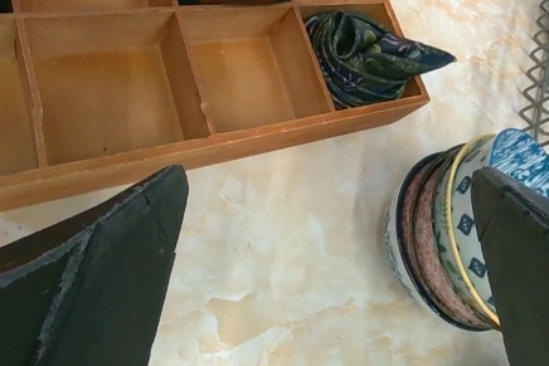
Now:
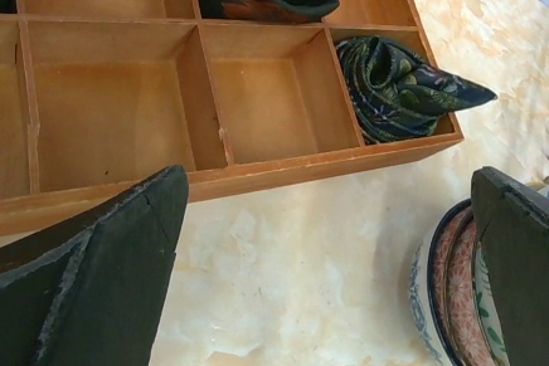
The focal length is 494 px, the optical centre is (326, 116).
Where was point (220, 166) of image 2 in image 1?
[204, 136]
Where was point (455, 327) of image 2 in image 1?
[421, 264]
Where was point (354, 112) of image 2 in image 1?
[324, 81]
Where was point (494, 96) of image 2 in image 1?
[453, 59]
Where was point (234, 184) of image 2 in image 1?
[219, 151]
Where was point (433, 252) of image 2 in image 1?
[402, 201]
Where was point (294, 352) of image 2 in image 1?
[283, 296]
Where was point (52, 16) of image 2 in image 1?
[44, 13]
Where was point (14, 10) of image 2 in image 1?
[10, 9]
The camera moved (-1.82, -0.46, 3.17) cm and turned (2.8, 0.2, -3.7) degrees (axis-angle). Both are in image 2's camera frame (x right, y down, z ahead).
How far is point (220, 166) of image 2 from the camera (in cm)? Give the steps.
In image 1: (204, 136)
Lens distortion: small
Corrected for the turn = (204, 136) rotated by (-2.8, -0.2, 3.7) degrees = (200, 152)
Disparity in x = 200 − 220 = -20 px
Pixels from centre = 200 − 326 = -126 px
Depth = (focal length × move right − pixels from centre × move ahead) / disparity = (494 × (-1.82) − (-126) × 3.17) / (-20) = (-899.08 − (-399.42)) / (-20) = -499.66 / (-20) = 25.0 cm
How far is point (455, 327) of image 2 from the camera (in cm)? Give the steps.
In image 1: (421, 264)
Lens distortion: small
Corrected for the turn = (421, 264) rotated by (-2.8, -0.2, 3.7) degrees = (410, 297)
Disparity in x = 410 − 455 = -45 px
Pixels from centre = 410 − 326 = 84 px
Depth = (focal length × move right − pixels from centre × move ahead) / disparity = (494 × (-1.82) − 84 × 3.17) / (-45) = (-899.08 − 266.28) / (-45) = -1165.36 / (-45) = 25.9 cm
